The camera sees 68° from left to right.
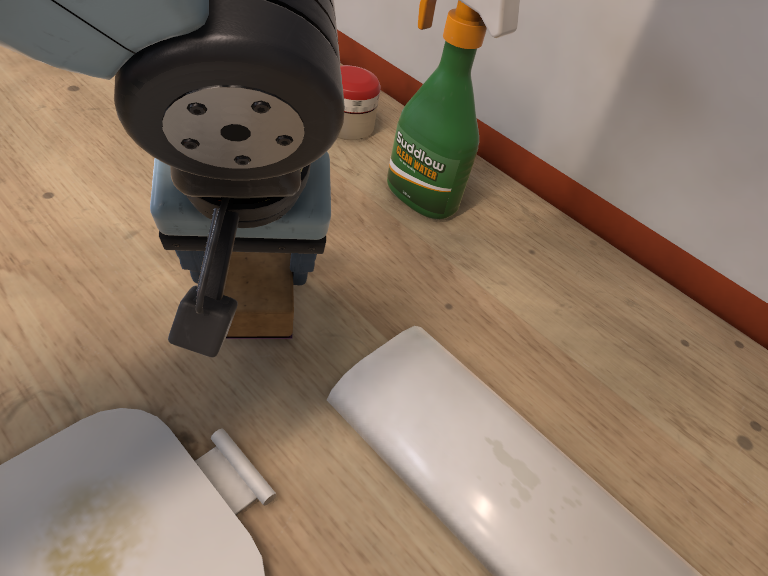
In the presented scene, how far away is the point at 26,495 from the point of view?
1.042 feet

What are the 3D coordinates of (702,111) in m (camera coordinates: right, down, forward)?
(0.263, -0.146, 0.467)

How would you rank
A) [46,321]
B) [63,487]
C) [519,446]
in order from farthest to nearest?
[46,321]
[519,446]
[63,487]

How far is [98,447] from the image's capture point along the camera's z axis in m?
0.342

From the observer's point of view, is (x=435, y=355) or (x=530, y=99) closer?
(x=435, y=355)

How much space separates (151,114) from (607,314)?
42.9 cm

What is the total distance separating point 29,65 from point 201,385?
0.472m

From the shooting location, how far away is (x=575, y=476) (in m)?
0.368

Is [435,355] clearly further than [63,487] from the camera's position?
Yes

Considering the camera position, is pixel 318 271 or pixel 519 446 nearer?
pixel 519 446

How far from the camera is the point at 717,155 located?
474 mm

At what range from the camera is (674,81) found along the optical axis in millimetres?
473

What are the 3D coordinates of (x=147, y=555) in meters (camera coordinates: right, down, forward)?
(-0.128, 0.145, 0.307)

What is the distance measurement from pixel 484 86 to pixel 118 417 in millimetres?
478

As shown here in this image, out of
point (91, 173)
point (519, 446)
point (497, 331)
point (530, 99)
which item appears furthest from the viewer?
point (530, 99)

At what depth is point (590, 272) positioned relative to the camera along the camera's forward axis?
542 millimetres

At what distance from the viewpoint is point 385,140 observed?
63.9cm

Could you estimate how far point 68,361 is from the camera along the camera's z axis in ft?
1.283

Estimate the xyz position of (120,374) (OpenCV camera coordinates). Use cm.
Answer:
(-18.2, 6.0, 39.1)

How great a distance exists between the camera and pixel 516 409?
42.3 cm

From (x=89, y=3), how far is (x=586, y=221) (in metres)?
0.527

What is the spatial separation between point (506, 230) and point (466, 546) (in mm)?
315

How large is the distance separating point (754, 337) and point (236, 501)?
0.471 metres
